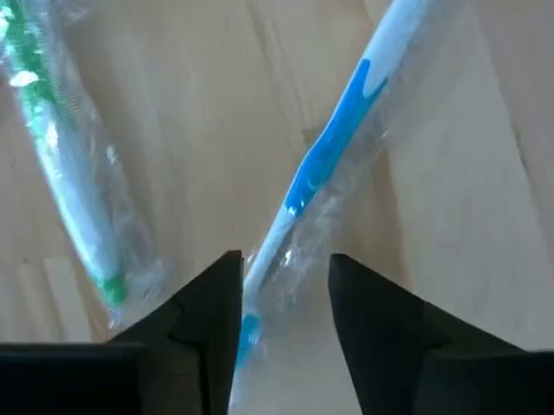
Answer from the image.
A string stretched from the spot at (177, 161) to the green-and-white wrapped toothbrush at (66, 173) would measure 3.7 centimetres.
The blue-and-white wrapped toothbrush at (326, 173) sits 13.7 centimetres from the camera.
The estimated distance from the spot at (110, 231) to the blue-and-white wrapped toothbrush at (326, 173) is 7.9 centimetres.
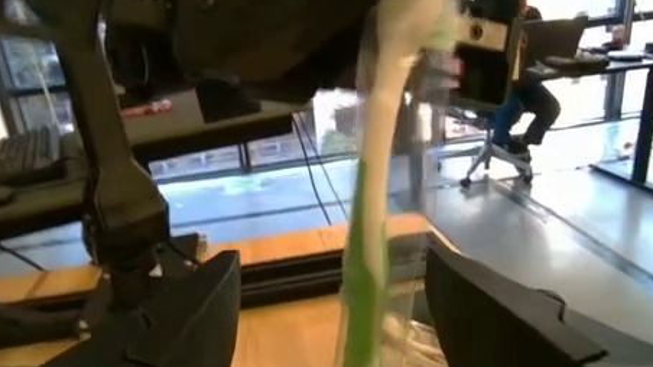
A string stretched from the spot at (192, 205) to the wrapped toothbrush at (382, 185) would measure 315.0 centimetres.
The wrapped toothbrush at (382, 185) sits 9.5 centimetres from the camera.
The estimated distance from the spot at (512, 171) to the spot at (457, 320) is 340.8 centimetres.
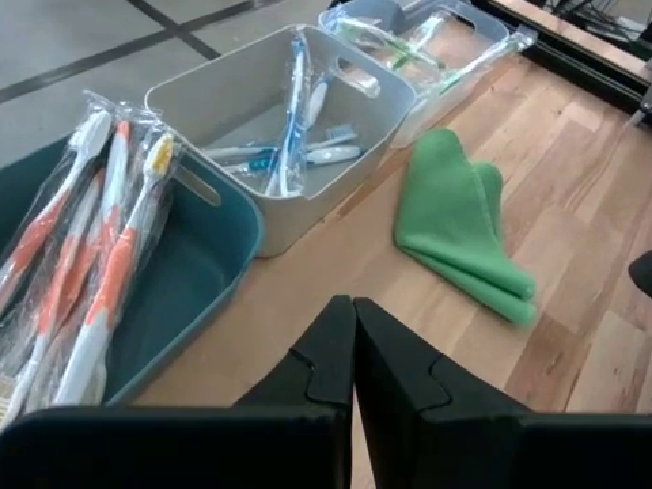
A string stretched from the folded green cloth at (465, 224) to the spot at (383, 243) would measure 7.6 centimetres.
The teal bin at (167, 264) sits 31.6 centimetres from the camera.
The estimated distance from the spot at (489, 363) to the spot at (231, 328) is 19.1 centimetres.
